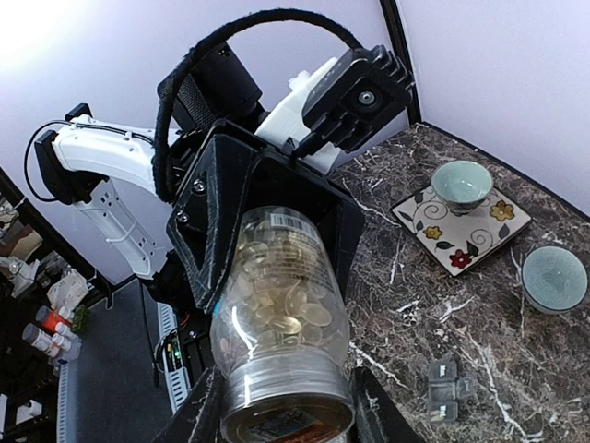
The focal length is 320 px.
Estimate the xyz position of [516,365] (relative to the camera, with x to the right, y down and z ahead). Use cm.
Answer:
(32.3, 20.0, 32.9)

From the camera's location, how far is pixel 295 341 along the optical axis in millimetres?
88

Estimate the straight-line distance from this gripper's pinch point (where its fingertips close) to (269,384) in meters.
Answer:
0.022

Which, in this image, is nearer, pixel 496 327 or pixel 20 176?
pixel 496 327

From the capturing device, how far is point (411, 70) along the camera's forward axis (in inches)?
29.36

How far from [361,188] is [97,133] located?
558 mm

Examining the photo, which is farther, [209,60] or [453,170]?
[453,170]

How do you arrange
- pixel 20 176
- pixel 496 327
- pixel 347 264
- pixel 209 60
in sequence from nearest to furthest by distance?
pixel 347 264 → pixel 209 60 → pixel 496 327 → pixel 20 176

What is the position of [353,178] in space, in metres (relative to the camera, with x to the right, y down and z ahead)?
(0.162, -0.105, 0.746)

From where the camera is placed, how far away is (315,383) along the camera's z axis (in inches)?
2.97

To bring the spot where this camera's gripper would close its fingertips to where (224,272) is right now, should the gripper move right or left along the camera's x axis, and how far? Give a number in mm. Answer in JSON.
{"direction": "left", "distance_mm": 23}

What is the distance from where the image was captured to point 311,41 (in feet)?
2.132

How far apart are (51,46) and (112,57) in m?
0.139

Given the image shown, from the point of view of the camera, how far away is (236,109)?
0.220m

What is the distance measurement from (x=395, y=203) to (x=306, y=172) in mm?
509

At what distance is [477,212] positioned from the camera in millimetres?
523

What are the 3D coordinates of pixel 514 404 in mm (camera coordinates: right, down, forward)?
(304, 242, 295)

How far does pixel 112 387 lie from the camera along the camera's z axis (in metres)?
0.550

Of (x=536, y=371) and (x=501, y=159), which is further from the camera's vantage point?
(x=501, y=159)

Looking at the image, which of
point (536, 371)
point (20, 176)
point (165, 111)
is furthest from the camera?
point (20, 176)

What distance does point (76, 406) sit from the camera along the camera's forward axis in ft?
1.765

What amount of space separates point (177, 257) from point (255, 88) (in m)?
0.420

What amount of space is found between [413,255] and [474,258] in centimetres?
11.3

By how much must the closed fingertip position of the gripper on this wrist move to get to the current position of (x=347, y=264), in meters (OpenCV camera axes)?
(0.030, -0.031, 0.061)

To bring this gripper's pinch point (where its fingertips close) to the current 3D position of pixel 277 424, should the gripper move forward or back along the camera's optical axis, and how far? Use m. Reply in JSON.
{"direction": "back", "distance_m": 0.017}

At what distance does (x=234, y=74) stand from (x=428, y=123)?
0.752 meters

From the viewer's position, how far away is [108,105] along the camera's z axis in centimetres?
55.8
